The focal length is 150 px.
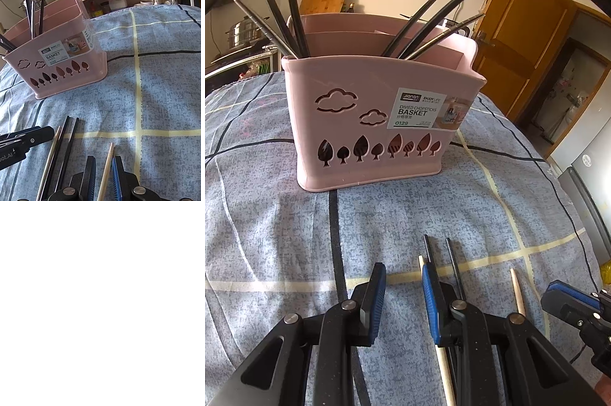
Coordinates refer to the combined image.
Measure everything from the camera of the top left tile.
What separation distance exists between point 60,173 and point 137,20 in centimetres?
40.7

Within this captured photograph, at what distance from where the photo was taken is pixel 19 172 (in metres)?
0.182

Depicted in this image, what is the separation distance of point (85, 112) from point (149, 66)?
0.398ft

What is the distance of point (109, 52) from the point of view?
11.79 inches

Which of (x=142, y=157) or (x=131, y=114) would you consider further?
(x=131, y=114)

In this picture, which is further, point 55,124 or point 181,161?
point 55,124

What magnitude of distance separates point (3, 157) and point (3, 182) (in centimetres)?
13.0

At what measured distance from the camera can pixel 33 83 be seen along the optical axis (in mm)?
262

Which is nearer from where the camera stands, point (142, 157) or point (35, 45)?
point (142, 157)

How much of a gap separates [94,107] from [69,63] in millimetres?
83

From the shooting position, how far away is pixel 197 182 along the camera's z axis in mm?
106

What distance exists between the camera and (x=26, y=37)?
9.21 inches

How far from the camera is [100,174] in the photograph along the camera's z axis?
145 mm

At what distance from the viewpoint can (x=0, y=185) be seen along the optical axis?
0.586 feet

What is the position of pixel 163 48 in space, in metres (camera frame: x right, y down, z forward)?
(0.112, -0.098, 0.252)

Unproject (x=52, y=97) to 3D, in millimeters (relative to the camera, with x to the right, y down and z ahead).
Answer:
(-86, -6, 265)

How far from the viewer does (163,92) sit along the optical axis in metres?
0.185
